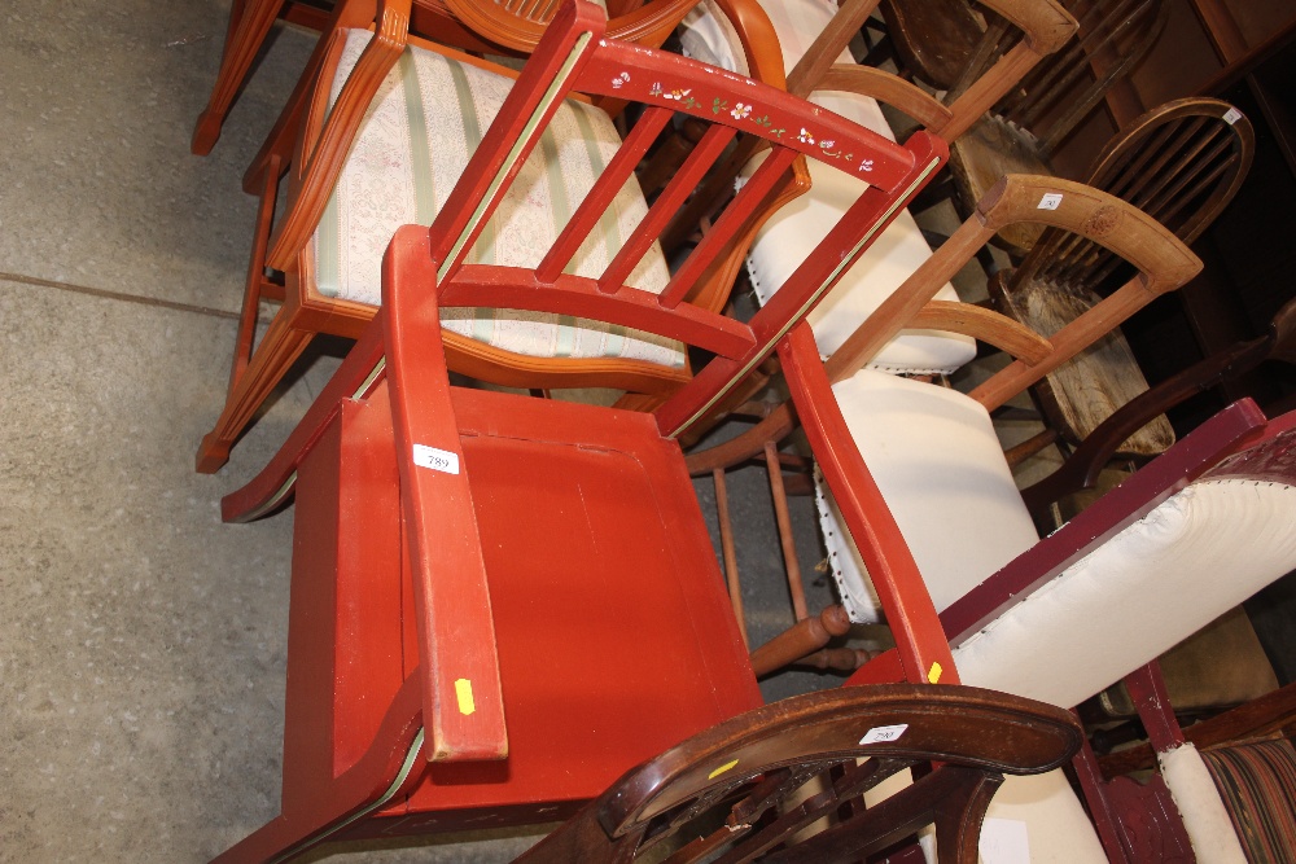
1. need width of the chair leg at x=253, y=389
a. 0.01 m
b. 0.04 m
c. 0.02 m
b. 0.04 m
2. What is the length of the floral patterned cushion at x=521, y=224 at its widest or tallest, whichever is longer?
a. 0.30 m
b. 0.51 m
b. 0.51 m
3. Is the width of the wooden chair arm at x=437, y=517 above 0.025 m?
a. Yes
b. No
a. Yes
